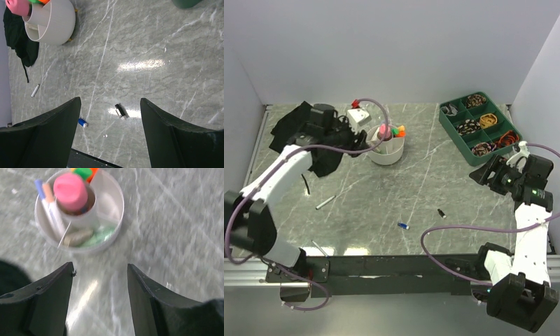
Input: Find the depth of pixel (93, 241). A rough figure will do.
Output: Approximately 0.28 metres.
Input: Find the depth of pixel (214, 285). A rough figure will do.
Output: Approximately 0.34 metres.
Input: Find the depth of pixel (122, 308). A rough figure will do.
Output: Approximately 0.33 metres.
